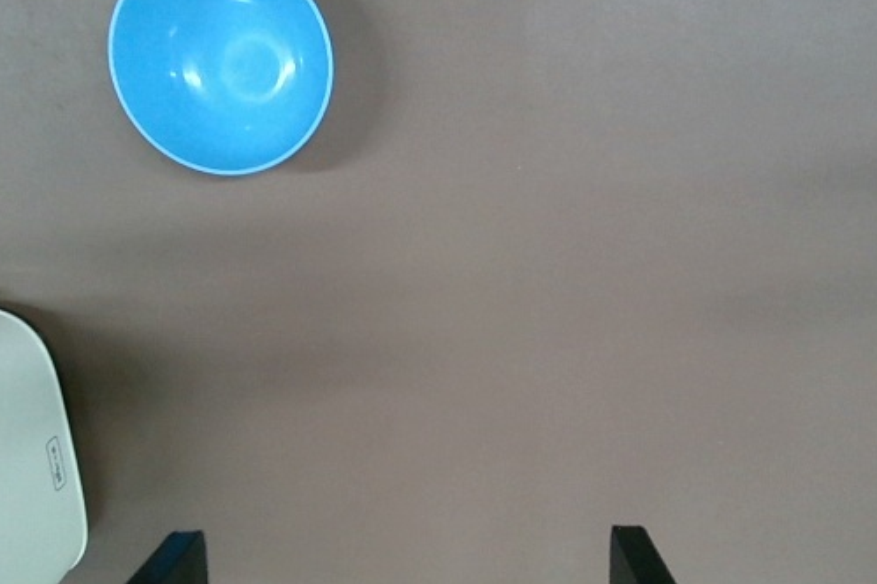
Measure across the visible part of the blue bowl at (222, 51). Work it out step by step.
True size ≈ 13.4 cm
Edge pixels: (109, 58), (333, 58)
Size in the image = 333 - 109 = 224 px
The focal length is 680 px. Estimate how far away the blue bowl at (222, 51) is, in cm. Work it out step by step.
Distance from the camera = focal length · true size / size in the image = 680 · 13.4 / 224 = 40.7 cm
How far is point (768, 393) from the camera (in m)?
0.539
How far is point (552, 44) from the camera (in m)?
0.462
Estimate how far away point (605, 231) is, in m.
0.499
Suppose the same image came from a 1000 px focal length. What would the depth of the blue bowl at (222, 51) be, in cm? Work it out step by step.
Distance from the camera = focal length · true size / size in the image = 1000 · 13.4 / 224 = 59.8 cm
